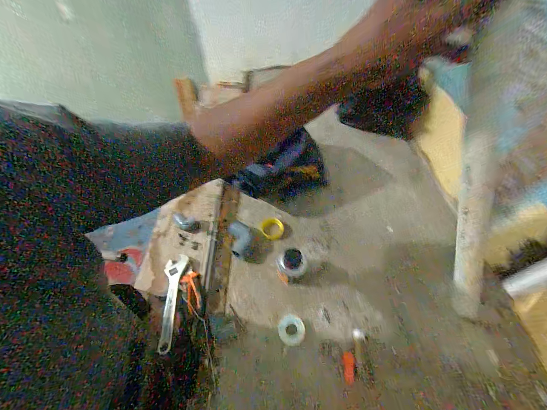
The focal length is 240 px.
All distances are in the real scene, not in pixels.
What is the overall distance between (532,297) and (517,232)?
0.458ft

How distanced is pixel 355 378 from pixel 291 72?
0.54 meters

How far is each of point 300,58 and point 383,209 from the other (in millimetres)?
553

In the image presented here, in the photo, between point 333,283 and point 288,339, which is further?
point 333,283

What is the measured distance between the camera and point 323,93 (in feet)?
1.14

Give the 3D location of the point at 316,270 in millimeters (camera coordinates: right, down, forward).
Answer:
(102, 155, 558)

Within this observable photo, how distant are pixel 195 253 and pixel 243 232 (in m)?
0.17

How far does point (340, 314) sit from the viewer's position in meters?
0.51

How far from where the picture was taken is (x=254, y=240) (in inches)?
24.51

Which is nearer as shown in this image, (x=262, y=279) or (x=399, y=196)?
(x=262, y=279)

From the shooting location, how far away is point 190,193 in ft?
2.58

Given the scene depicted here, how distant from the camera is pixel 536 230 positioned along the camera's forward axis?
498mm

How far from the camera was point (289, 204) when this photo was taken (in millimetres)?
708

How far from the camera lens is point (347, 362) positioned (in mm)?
464

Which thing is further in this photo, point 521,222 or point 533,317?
point 521,222

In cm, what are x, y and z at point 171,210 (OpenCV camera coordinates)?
(-33.8, 1.8, 78.4)

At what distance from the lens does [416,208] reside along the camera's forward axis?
2.109ft

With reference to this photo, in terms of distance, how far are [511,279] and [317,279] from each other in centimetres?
40.7

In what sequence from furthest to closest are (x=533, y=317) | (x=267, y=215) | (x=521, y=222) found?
(x=267, y=215) → (x=521, y=222) → (x=533, y=317)

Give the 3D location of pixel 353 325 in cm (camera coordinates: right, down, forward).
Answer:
(16.6, 25.0, 48.9)

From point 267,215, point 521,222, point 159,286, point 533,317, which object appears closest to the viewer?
point 533,317

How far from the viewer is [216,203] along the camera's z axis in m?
0.78

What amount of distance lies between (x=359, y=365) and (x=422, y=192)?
17.83 inches
